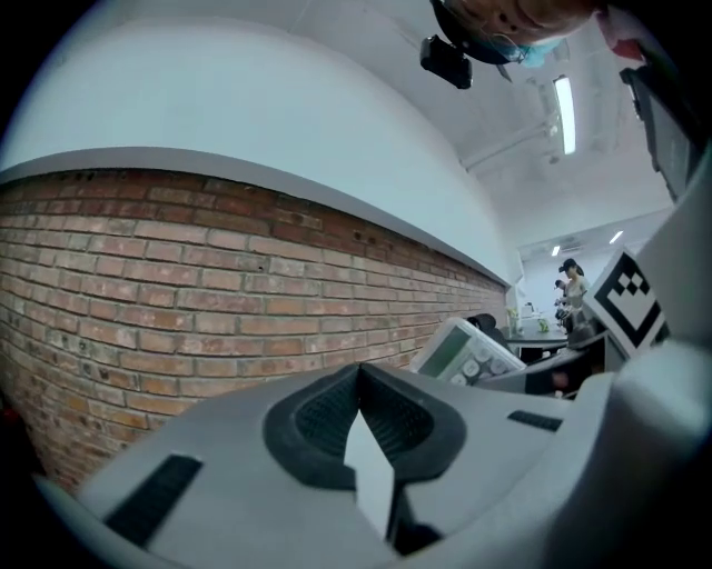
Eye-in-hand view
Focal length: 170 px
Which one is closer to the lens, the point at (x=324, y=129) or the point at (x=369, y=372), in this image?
the point at (x=369, y=372)
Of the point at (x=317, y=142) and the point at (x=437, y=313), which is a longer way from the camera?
the point at (x=437, y=313)
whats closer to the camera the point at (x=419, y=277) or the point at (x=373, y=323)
the point at (x=373, y=323)
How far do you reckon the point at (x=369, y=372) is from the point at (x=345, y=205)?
about 55.0 cm
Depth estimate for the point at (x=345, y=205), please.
about 53.8 cm
